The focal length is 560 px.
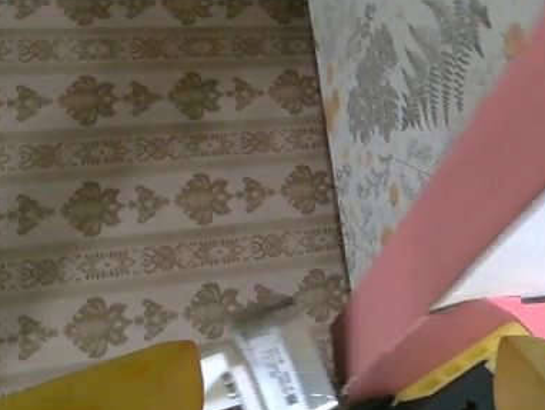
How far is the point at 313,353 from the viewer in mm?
192

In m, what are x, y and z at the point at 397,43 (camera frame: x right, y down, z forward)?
(0.106, -0.138, 0.459)

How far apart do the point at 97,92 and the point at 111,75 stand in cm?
3.0

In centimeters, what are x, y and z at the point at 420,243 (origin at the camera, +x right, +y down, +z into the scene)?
(3.6, 0.9, 13.4)

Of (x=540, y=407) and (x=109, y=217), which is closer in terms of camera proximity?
(x=540, y=407)

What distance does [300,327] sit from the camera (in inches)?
7.62

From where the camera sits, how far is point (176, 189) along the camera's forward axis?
73.8cm

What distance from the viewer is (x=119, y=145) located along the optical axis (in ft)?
2.420

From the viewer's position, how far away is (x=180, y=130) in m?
0.752

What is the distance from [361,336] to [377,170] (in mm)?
371

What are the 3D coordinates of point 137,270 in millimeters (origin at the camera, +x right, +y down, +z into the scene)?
(-162, 78, 713)

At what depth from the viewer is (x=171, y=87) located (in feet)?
2.497

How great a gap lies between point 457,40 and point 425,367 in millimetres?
236

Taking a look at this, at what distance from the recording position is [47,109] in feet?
2.400

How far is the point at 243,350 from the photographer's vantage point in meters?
0.191

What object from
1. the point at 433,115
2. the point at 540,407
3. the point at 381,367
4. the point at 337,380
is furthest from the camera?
the point at 433,115

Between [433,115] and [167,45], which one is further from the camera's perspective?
[167,45]

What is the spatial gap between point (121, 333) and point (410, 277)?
609 mm

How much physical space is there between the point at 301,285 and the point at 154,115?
0.967 feet

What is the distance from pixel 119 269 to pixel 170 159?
15.0 centimetres

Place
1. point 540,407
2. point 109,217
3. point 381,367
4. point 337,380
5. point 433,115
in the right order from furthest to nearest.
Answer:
1. point 109,217
2. point 433,115
3. point 337,380
4. point 381,367
5. point 540,407

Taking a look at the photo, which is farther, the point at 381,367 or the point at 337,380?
the point at 337,380

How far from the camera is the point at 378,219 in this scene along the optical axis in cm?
54.9
